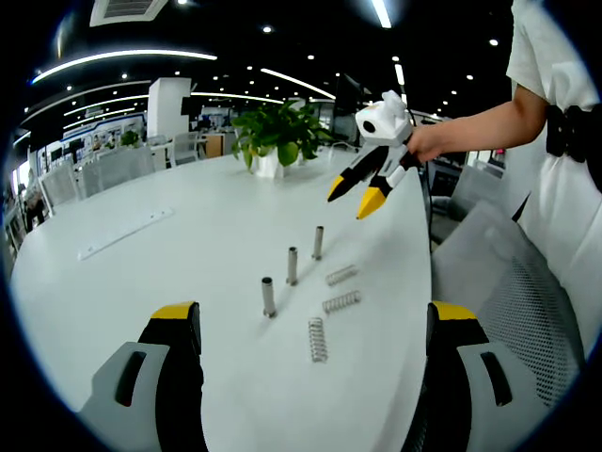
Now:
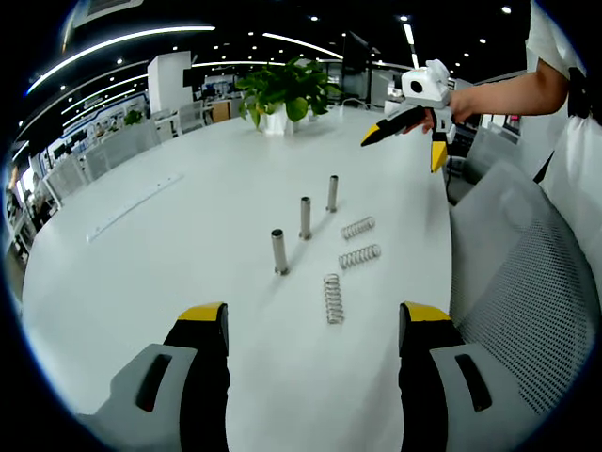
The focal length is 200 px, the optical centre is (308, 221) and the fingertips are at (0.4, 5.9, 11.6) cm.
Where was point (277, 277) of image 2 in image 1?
[266, 319]
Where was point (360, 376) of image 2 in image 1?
[342, 408]
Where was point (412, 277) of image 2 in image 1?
[390, 320]
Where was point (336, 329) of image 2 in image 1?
[320, 366]
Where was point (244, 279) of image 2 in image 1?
[233, 318]
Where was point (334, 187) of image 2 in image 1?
[319, 237]
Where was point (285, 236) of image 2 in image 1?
[274, 283]
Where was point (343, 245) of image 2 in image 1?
[327, 291]
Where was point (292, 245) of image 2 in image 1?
[279, 290]
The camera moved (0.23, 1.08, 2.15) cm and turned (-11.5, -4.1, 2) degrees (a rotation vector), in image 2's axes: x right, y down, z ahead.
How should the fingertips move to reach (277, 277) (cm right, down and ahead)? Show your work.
Match in image 1: (266, 319)
Lens distortion: small
Without the rotation = (266, 319) rotated by (11.5, 4.1, -2) degrees = (286, 273)
Parallax in x = 286 - 277 = 9 px, too small to triangulate
Depth by eye ≈ 21.1 cm
Right of the camera ≈ -3.4 cm
Down from the camera ≈ 6.2 cm
Offset = (right, down, depth) - fingertips = (-3.4, 6.2, 21.1) - (0.4, 5.9, 11.6) = (-3.8, 0.3, 9.5) cm
Between the fingers? no
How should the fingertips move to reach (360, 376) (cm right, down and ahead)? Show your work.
Match in image 1: (342, 408)
Lens distortion: too large to triangulate
Depth by eye ≈ 12.7 cm
Right of the camera ≈ 4.4 cm
Down from the camera ≈ 13.2 cm
Offset = (right, down, depth) - fingertips = (4.4, 13.2, 12.7) - (0.4, 5.9, 11.6) = (4.0, 7.3, 1.1) cm
Between the fingers? no
